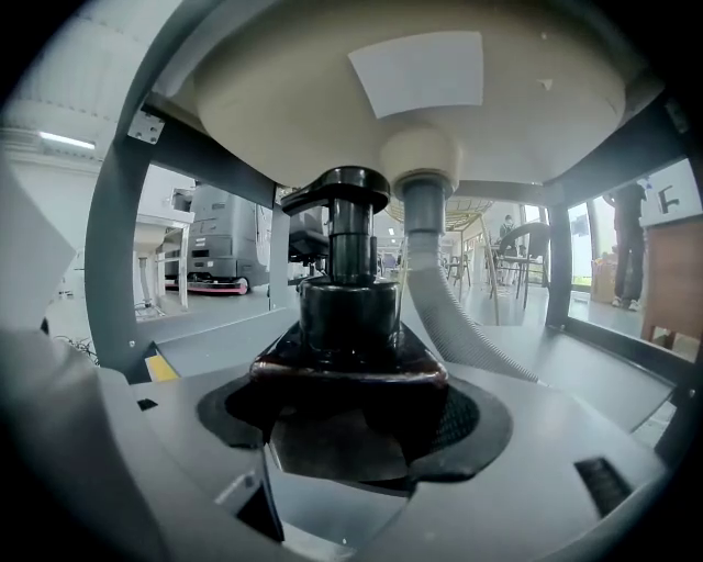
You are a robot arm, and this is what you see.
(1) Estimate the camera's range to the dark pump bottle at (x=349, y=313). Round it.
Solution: approx. 3 in
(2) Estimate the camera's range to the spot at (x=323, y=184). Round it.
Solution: approx. 4 in
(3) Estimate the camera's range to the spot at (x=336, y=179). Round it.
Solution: approx. 3 in
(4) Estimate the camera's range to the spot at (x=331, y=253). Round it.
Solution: approx. 4 in
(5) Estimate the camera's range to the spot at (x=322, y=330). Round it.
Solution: approx. 3 in
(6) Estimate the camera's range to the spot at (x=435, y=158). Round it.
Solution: approx. 4 in
